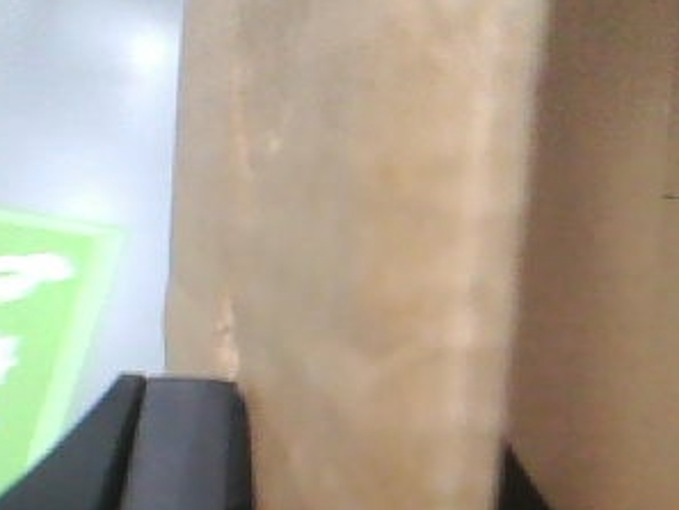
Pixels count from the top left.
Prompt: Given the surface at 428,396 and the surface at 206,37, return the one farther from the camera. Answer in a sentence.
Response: The surface at 206,37 lies farther out.

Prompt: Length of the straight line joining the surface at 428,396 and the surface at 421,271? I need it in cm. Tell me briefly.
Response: Just about 0.8 cm.

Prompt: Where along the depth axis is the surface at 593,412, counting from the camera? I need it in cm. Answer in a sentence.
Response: The surface at 593,412 sits about 32.8 cm away.

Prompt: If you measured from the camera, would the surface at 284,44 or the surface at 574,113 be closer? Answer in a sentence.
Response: It's the surface at 284,44.

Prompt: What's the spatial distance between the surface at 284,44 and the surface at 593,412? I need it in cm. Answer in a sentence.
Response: It's about 23.6 cm.

